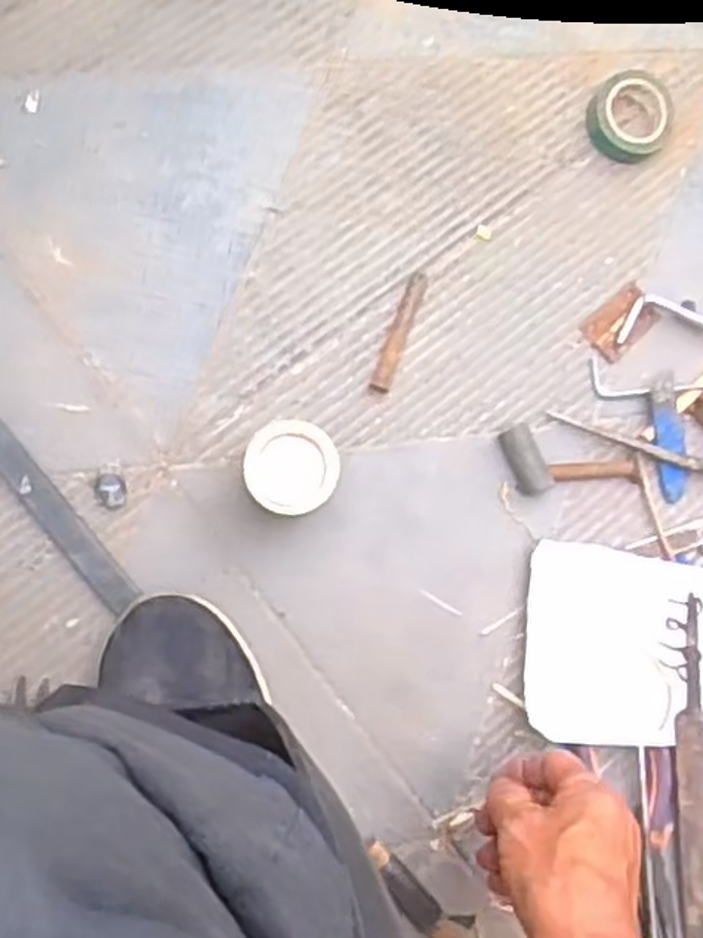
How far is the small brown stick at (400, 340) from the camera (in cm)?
61.6
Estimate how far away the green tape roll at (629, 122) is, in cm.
64.5
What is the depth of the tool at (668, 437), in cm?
63.6
